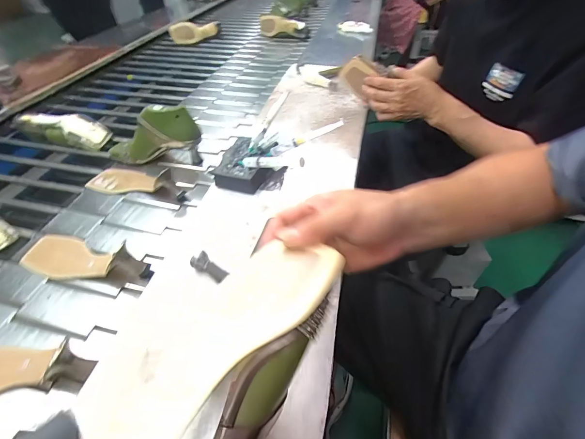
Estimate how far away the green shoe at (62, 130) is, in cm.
74.6
